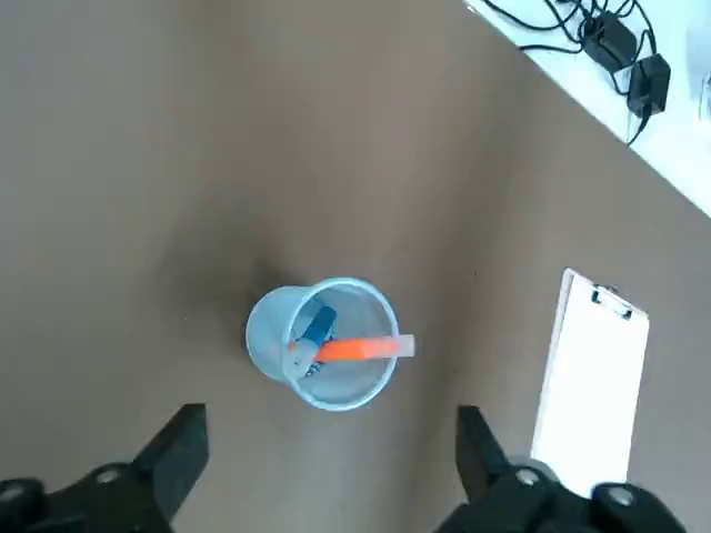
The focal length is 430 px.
Distance of the blue cup located at x=268, y=333 from the lens? In cm, please. Just the number. Answer: 31.5
Could you figure out which of the point at x=371, y=193 and the point at x=600, y=32 is farther away? Answer: point at x=600, y=32
State how much farther from the camera the point at x=686, y=515 is than the point at x=177, y=380. In cm, please. Just the number. Answer: 39.3
